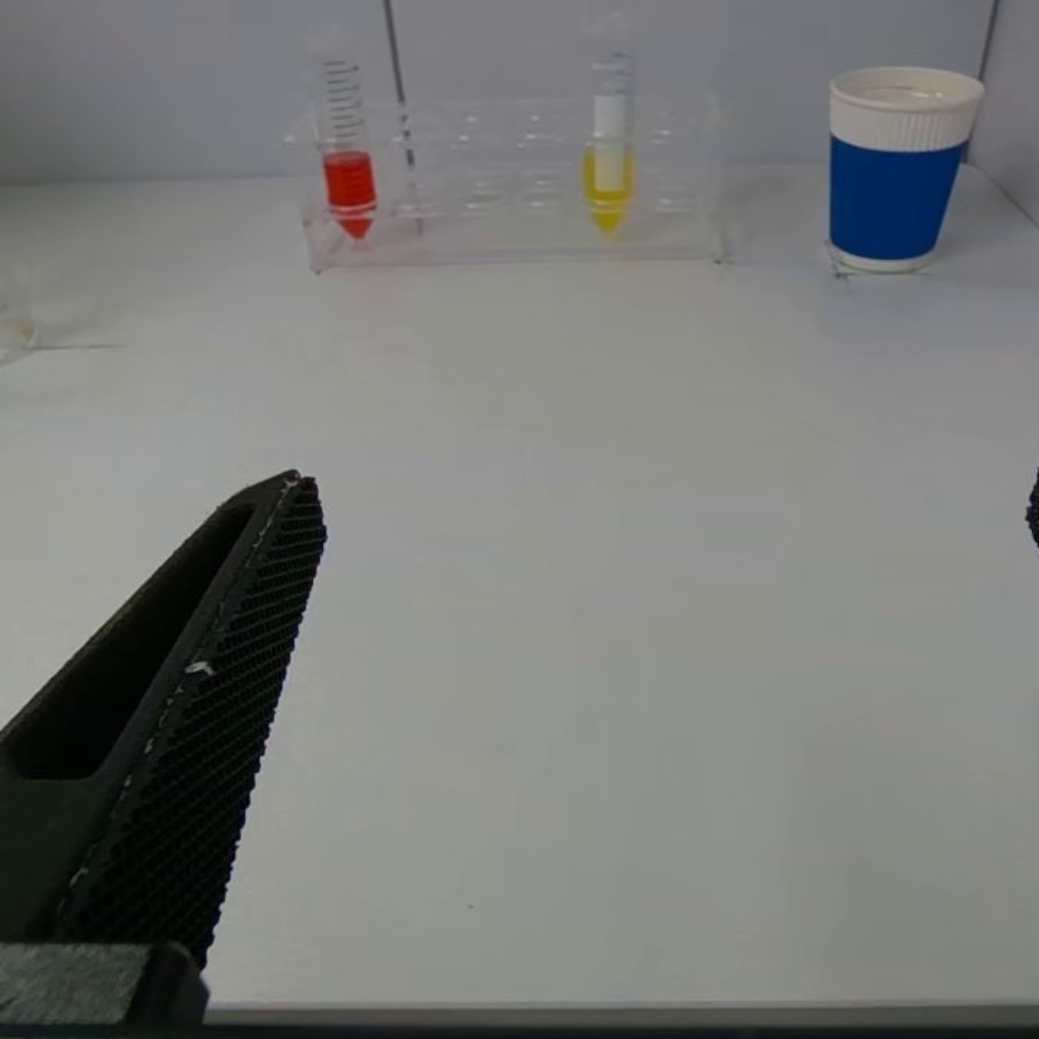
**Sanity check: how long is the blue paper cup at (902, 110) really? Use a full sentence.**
The actual length of the blue paper cup at (902, 110) is close to 10.8 centimeters.

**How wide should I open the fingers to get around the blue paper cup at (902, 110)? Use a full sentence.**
The width of the blue paper cup at (902, 110) is 6.3 centimeters.

